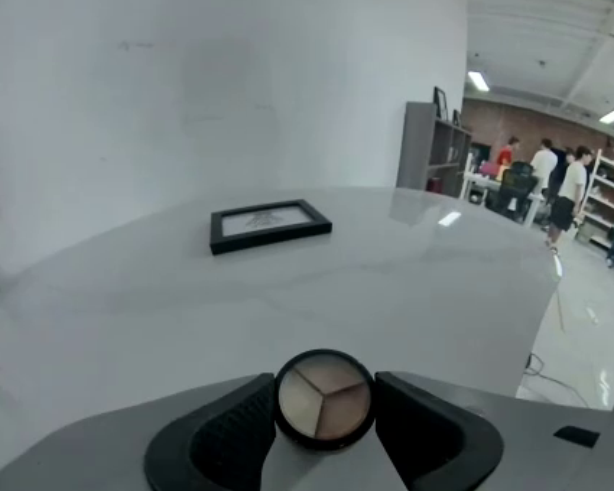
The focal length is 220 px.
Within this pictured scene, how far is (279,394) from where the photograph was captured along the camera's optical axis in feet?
0.265

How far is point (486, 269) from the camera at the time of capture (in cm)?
21.2

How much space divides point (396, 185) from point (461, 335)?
3.175ft

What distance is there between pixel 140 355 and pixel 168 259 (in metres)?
0.136

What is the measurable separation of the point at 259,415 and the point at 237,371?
2.31 inches

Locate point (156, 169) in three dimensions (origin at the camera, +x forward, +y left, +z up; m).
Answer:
(0.370, 0.285, 0.149)

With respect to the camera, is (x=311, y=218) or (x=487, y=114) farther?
(x=487, y=114)

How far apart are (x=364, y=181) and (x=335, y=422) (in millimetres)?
834

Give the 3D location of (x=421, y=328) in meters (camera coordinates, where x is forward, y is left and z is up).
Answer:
(0.147, -0.087, -0.063)

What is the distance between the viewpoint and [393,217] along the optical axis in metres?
0.343

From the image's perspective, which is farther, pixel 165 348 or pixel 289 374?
pixel 165 348

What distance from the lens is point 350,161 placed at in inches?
28.28

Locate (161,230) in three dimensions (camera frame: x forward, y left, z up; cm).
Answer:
(31.2, 22.8, 2.7)

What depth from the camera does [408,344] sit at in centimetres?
13.5

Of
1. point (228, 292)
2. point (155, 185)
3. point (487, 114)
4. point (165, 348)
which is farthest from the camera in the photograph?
point (487, 114)

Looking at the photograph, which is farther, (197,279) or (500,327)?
(197,279)

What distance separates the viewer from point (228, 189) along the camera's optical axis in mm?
485

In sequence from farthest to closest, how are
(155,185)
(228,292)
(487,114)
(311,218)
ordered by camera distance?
(487,114), (155,185), (311,218), (228,292)

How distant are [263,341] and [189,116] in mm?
440

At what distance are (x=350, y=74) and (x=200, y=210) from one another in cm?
59.1

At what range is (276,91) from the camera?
1.527ft

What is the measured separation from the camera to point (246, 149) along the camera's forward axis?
478 millimetres

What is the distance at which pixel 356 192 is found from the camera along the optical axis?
0.464 m
